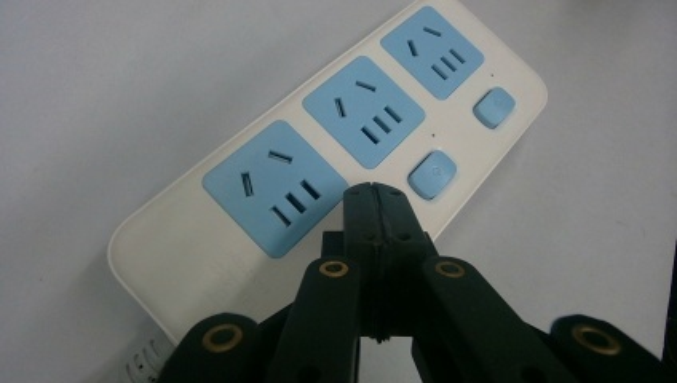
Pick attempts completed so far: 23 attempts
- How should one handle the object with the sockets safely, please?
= Keep it dry and avoid poking the slots
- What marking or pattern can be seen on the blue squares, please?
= Dark slots, two angled and three parallel
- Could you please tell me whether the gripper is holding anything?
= No, the gripper's jaws are closed and don't appear to be holding anything.
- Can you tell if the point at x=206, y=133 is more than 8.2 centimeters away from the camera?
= Yep.
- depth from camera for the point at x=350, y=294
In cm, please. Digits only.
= 6
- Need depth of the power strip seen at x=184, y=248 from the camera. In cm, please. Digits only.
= 10
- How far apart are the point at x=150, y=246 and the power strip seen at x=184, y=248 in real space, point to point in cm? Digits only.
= 1
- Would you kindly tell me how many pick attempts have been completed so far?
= So far, 23 pick attempts have been completed.
